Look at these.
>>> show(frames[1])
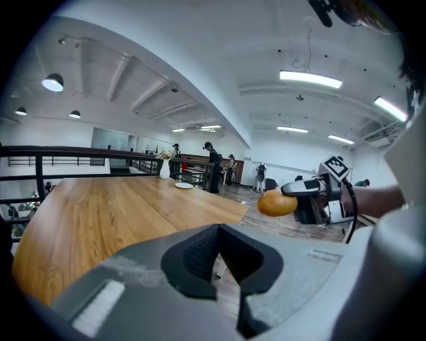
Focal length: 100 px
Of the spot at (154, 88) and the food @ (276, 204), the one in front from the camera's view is the food @ (276, 204).
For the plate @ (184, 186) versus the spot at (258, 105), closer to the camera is the plate @ (184, 186).
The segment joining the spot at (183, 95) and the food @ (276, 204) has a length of 16.0 feet.
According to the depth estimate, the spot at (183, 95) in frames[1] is 11.5 feet from the camera.
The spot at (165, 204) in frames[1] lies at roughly 1.6 feet from the camera.
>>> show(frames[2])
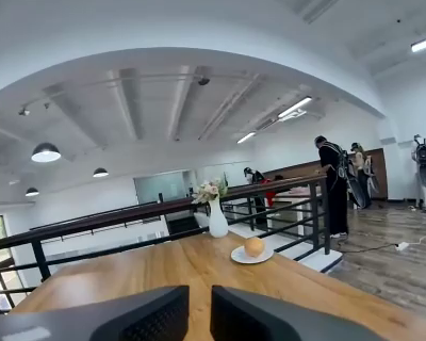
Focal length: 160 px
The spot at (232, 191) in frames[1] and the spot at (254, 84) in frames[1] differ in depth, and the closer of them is the spot at (254, 84) in frames[1].
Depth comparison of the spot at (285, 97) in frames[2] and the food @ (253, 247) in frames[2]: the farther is the spot at (285, 97) in frames[2].
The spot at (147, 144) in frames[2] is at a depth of 22.6 feet.
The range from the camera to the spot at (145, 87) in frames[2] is 12.3 feet.
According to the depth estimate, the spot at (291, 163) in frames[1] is 14.3 feet from the camera.
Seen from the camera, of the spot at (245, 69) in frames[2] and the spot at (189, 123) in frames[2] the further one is the spot at (189, 123) in frames[2].
